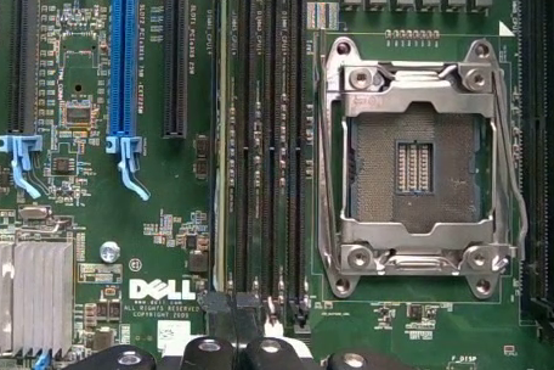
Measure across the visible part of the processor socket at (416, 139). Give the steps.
Physical span ≈ 8.4 cm
Edge pixels: (416, 62), (416, 275)
Span in the image = 275 − 62 = 213 px
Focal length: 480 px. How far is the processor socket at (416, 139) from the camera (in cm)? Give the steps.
Distance from the camera = focal length × physical span ÷ span in the image = 480 × 8.4 ÷ 213 = 18.9 cm
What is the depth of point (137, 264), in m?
0.193
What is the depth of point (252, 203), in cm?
19.0
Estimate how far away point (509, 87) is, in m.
0.193
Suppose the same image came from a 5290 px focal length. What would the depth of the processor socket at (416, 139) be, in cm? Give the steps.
Distance from the camera = focal length × physical span ÷ span in the image = 5290 × 8.4 ÷ 213 = 208.6 cm
